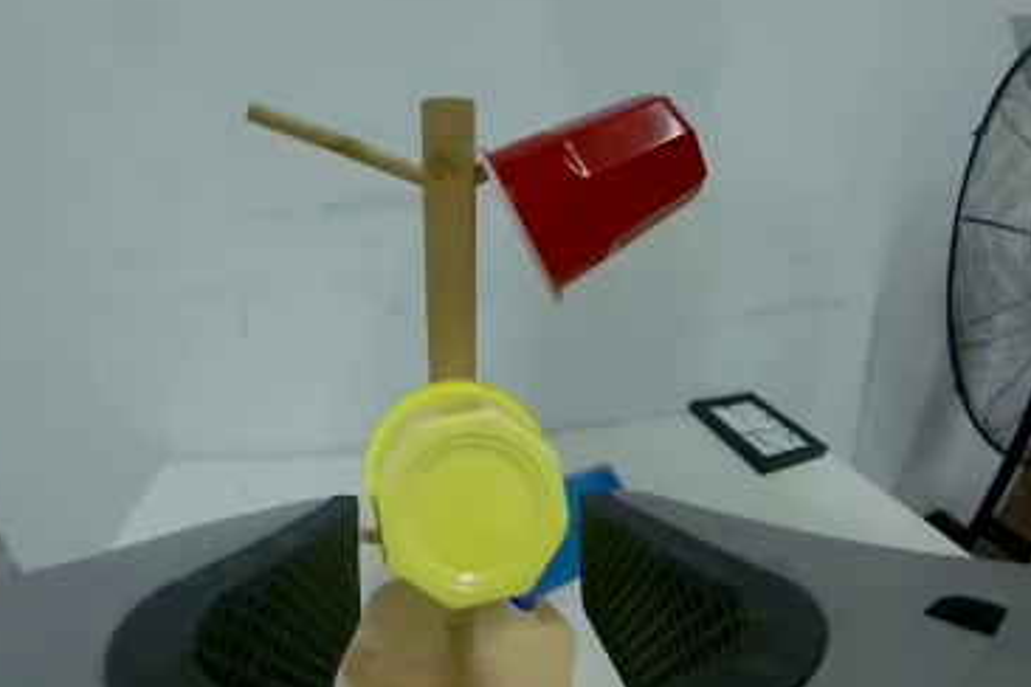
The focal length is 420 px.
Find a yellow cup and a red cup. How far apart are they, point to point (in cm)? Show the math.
Yellow cup: pixel (460, 471), depth ≈ 9.4 cm
Red cup: pixel (584, 184), depth ≈ 14.7 cm
Difference in the image plane ≈ 9.2 cm
Depth difference = 14.7 - 9.4 = 5.3 cm
Total distance = sqrt(difference in the image plane^2 + depth difference^2) = sqrt(9.2^2 + 5.3^2) = 10.6 cm
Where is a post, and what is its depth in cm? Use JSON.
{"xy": [446, 119], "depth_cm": 15.1}
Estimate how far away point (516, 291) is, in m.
0.46
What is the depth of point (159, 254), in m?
0.39
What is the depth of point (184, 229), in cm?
39.3
